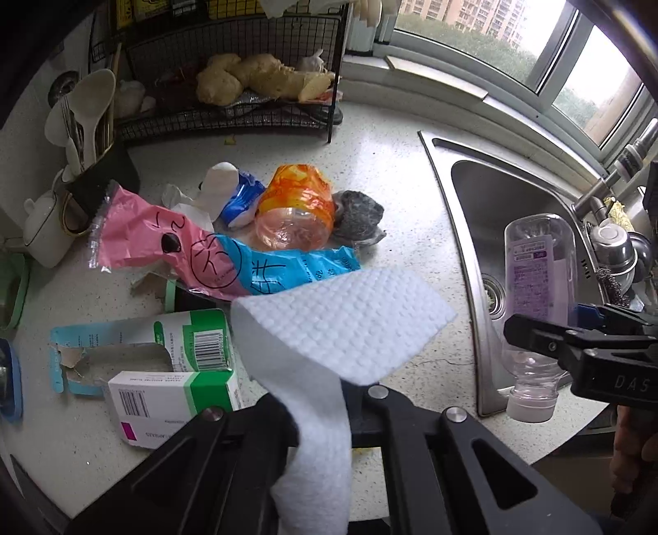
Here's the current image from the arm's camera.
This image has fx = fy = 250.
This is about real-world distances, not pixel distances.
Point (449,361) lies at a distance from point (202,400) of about 202 millimeters.
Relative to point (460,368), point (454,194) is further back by 89 millimeters.
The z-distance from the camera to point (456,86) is 307 millimeters.
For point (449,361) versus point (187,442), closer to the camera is point (187,442).
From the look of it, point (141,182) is 238 millimeters from the camera.
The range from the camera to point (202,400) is 134 millimeters.
